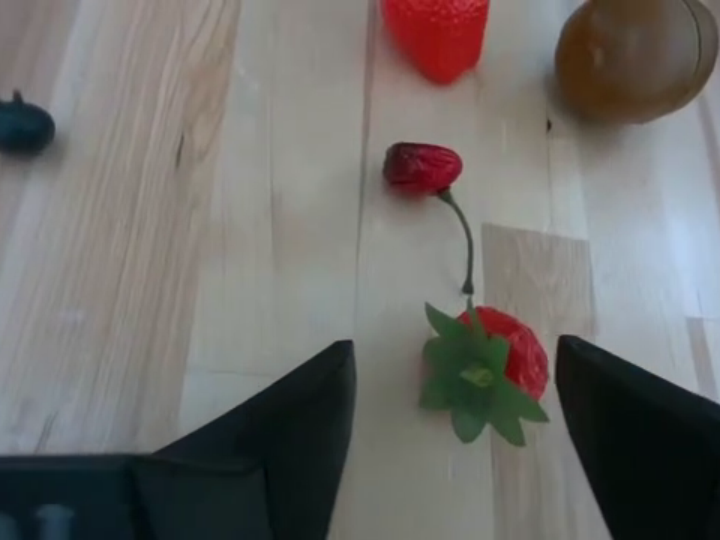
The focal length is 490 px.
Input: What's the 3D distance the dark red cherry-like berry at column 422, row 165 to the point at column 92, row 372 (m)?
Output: 0.10 m
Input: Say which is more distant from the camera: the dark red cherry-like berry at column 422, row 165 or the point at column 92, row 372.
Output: the dark red cherry-like berry at column 422, row 165
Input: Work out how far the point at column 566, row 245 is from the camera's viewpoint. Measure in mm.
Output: 176 mm
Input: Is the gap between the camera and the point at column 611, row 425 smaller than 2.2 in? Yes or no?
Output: no
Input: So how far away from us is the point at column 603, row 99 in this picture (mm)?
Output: 175 mm
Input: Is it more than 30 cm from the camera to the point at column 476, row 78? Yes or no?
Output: no
